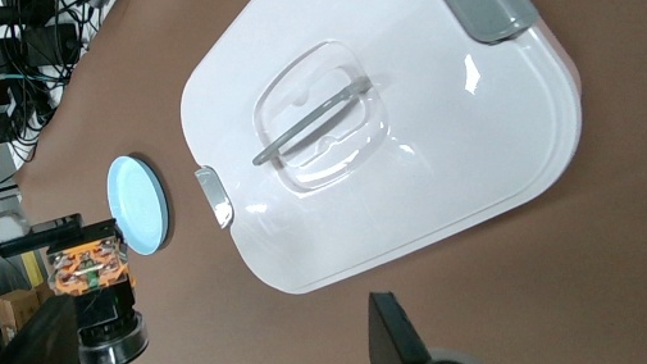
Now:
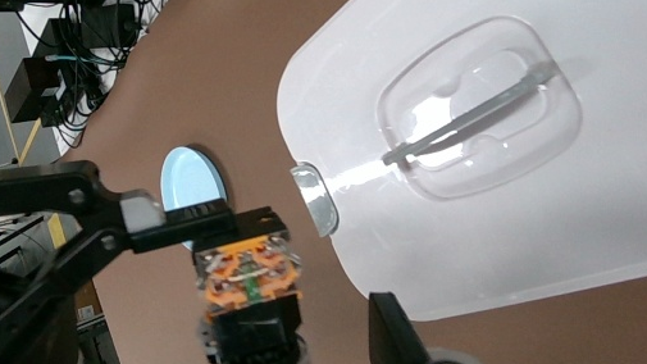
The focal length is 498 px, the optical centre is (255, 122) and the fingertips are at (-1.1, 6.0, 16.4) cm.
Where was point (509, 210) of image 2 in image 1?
[349, 197]
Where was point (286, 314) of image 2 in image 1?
[122, 297]
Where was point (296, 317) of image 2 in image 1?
[131, 298]
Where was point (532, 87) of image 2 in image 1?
[352, 97]
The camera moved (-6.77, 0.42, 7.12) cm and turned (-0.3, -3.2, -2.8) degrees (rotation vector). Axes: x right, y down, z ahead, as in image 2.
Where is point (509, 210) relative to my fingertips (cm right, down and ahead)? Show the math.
Match in image 1: (349, 197)
Lens distortion: small
Corrected for the turn = (349, 197) rotated by (0.3, 3.2, 2.8) degrees = (374, 200)
Shift in x = 374 - 509 = -135 px
Pixels from centre = 374 - 255 = 119 px
Depth = (focal length × move right - pixels from centre × move ahead) / shift = (498 × (-6.77) - 119 × 7.12) / (-135) = (-3371.46 - 847.28) / (-135) = -4218.74 / (-135) = 31.2 cm
Right of the camera ≈ 16.0 cm
Down from the camera ≈ 5.6 cm
From the fingertips = (right, down, depth) - fingertips = (16.0, 5.6, 31.2) - (-1.1, 6.0, 16.4) = (17.1, -0.4, 14.8) cm
Between the fingers? no
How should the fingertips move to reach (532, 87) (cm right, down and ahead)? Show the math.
Match in image 1: (352, 97)
Lens distortion: small
Corrected for the turn = (352, 97) rotated by (0.3, 3.2, 2.8) degrees = (382, 100)
Shift in x = 382 - 532 = -150 px
Pixels from centre = 382 - 255 = 127 px
Depth = (focal length × move right - pixels from centre × move ahead) / shift = (498 × (-6.77) - 127 × 7.12) / (-150) = (-3371.46 - 904.24) / (-150) = -4275.7 / (-150) = 28.5 cm
Right of the camera = (x - centre x) × depth / focal length = (532 - 255) × 28.5 / 498 = 15.9 cm
Down from the camera = (y - centre y) × depth / focal length = (87 - 122) × 28.5 / 498 = -2.0 cm
From the fingertips = (right, down, depth) - fingertips = (15.9, -2.0, 28.5) - (-1.1, 6.0, 16.4) = (17.0, -8.0, 12.1) cm
Between the fingers? no
